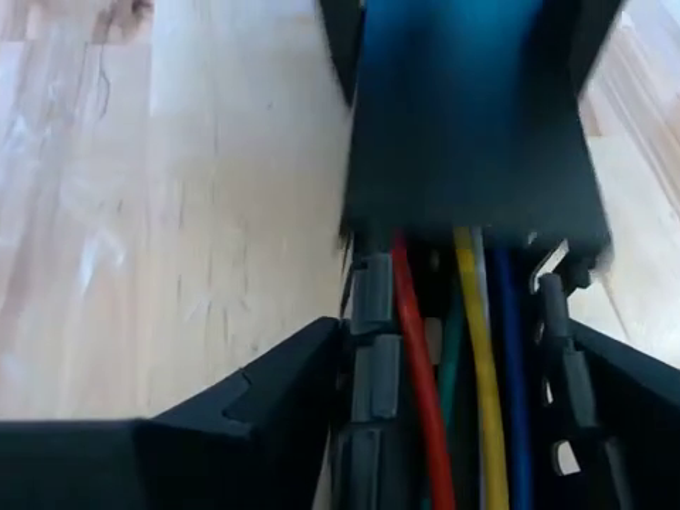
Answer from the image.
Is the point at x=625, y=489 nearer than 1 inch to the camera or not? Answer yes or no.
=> No
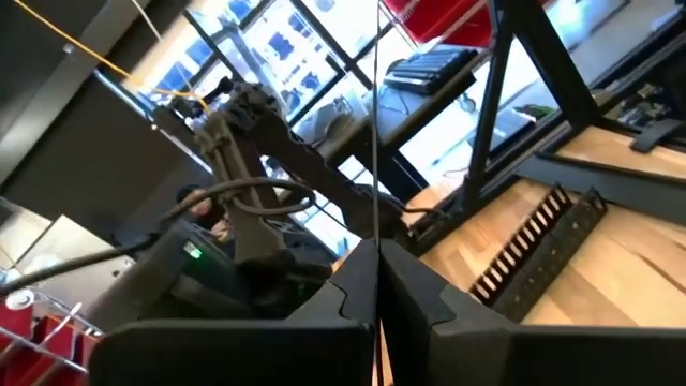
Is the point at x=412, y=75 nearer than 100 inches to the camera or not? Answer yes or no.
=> Yes
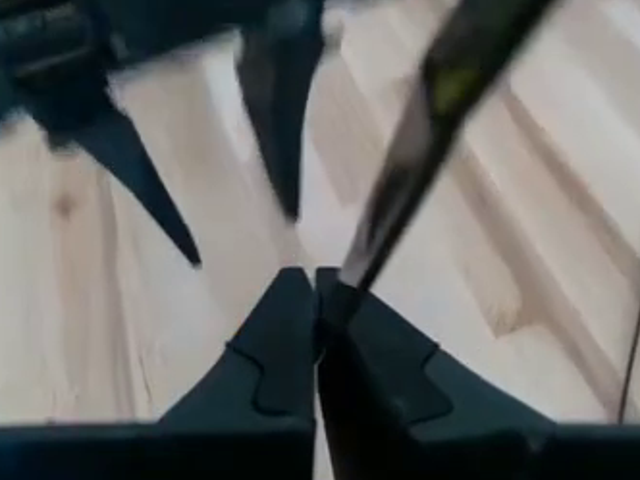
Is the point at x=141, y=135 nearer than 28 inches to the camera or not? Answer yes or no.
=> Yes
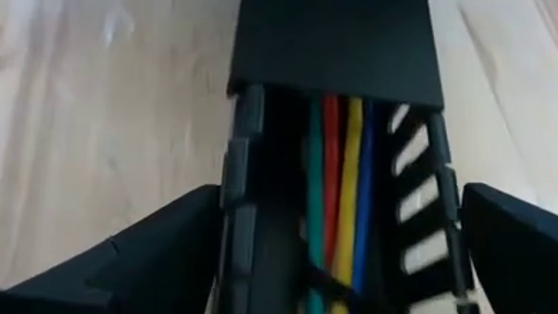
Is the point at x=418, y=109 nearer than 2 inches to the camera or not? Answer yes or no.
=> No
